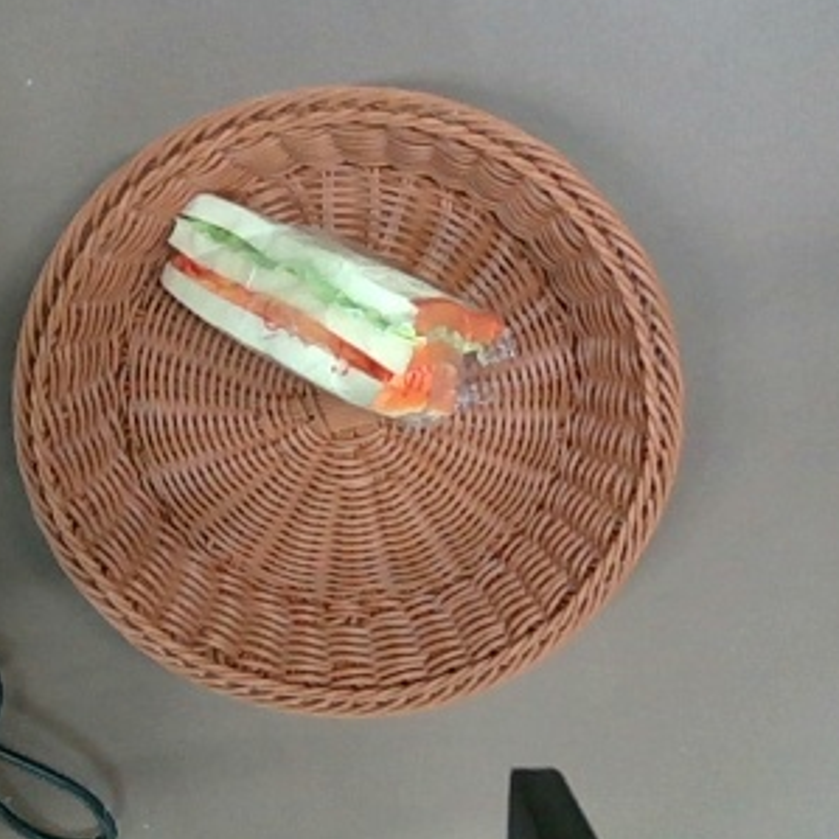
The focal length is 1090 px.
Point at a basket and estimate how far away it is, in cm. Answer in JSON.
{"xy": [147, 500], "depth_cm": 51.5}
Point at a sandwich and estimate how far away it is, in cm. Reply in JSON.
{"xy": [321, 307], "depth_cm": 43.4}
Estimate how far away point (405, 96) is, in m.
0.44
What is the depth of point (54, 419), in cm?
48.3
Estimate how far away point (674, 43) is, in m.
0.49
